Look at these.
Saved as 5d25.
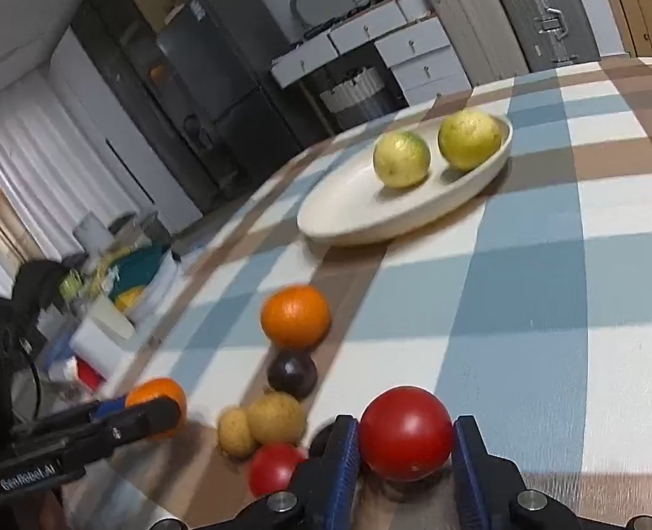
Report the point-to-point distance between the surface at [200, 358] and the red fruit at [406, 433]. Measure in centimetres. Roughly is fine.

25

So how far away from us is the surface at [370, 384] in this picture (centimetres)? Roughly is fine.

18

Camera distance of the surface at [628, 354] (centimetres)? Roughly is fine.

11

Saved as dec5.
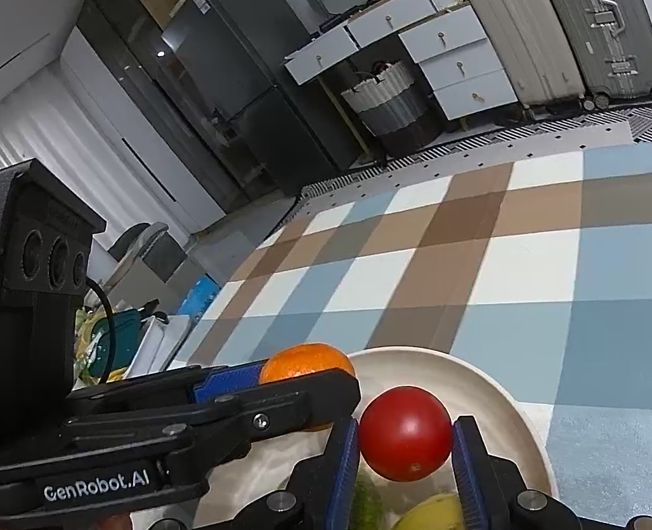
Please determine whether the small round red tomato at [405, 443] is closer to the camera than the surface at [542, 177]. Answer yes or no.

yes

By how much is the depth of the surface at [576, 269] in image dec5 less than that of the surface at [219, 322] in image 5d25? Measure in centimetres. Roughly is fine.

15

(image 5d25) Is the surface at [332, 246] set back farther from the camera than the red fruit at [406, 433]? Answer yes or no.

yes

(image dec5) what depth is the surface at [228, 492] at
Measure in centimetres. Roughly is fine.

20

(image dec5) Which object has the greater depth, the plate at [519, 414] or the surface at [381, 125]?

surface at [381, 125]

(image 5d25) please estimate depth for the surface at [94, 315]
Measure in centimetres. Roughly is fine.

74

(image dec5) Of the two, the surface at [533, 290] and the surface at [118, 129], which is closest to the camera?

surface at [533, 290]

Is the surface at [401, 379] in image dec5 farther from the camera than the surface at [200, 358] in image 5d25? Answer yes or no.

no

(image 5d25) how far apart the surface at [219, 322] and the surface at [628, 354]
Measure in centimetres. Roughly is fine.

31

